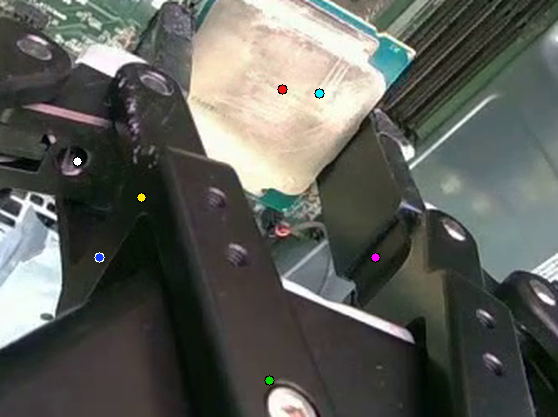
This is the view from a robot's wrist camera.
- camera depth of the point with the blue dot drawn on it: 9.7cm
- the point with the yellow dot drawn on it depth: 9.0cm
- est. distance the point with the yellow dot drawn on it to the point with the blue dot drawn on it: 1.3cm
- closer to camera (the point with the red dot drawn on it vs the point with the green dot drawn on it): the point with the green dot drawn on it
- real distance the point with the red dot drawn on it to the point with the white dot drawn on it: 5.3cm
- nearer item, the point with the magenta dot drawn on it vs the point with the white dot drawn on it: the point with the white dot drawn on it
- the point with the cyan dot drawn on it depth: 14.3cm
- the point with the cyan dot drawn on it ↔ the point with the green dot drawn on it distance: 8.8cm
